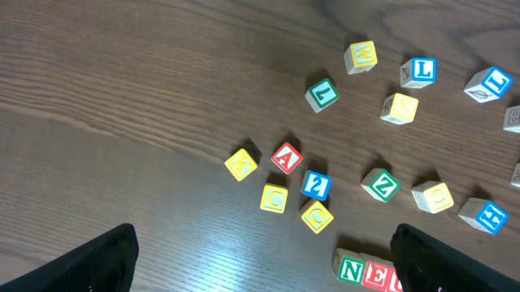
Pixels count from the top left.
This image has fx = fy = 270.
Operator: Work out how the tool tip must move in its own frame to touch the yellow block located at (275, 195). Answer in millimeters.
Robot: 16 mm to the right, then 124 mm down, then 194 mm forward
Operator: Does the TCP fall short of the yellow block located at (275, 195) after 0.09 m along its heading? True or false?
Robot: True
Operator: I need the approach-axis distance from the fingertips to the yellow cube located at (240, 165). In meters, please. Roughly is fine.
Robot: 0.21 m
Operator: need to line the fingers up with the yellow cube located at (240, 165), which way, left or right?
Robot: Left
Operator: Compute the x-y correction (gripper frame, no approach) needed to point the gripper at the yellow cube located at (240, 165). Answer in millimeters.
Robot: 26 mm to the left, then 92 mm down
